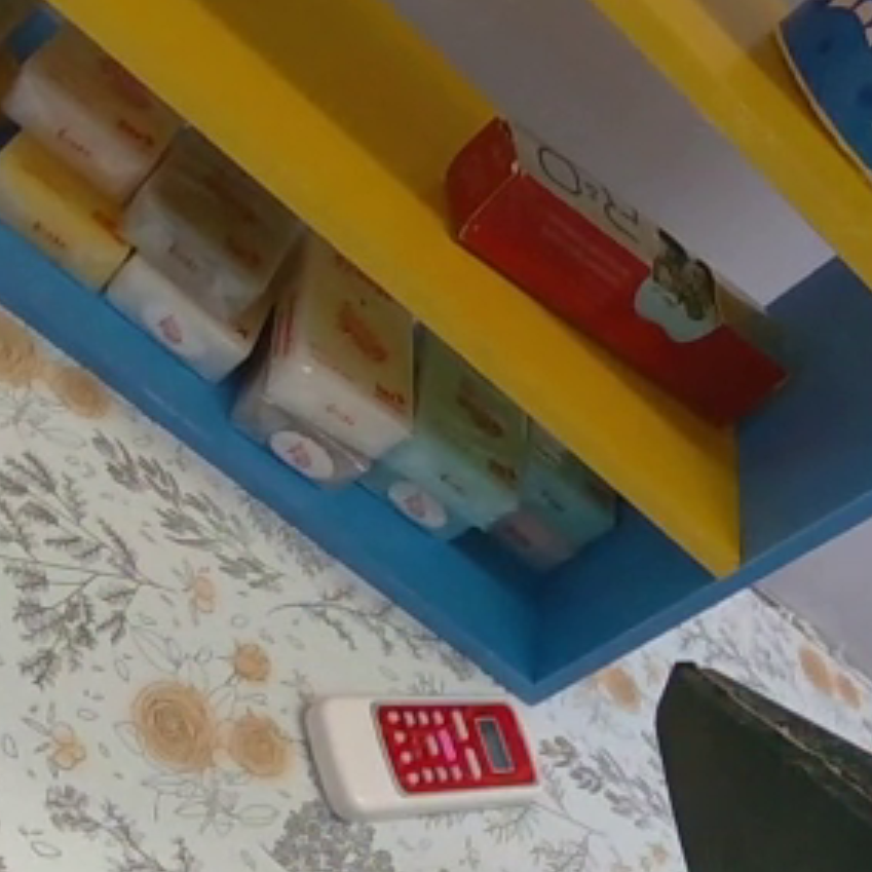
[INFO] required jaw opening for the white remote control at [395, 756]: 5 cm.
